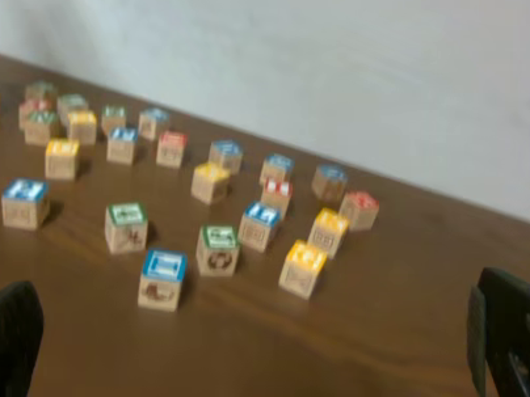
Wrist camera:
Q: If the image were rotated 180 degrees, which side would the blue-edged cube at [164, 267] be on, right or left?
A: right
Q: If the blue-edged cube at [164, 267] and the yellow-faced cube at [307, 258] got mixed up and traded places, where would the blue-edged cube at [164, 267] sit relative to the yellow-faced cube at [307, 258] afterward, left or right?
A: right
